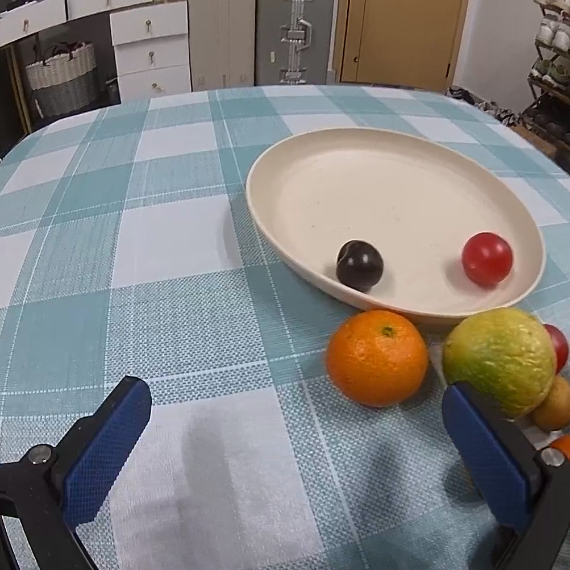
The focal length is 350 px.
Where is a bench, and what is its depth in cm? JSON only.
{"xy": [78, 241], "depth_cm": 23.2}
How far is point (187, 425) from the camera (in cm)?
15.0
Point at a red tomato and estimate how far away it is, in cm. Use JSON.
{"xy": [486, 258], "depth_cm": 19.8}
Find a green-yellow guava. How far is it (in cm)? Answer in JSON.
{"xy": [502, 360], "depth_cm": 12.7}
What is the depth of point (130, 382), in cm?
9.8
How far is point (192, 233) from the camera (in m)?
0.243
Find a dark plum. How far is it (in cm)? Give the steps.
Location: (359, 265)
Edge pixels: (338, 255), (381, 276)
Apparent span = √((381 - 338)² + (276 - 255)²) = 48 px
Actual span ≈ 2.8 cm
Distance from the camera = focal length · actual span / apparent span = 350 · 2.8 / 48 = 20.4 cm
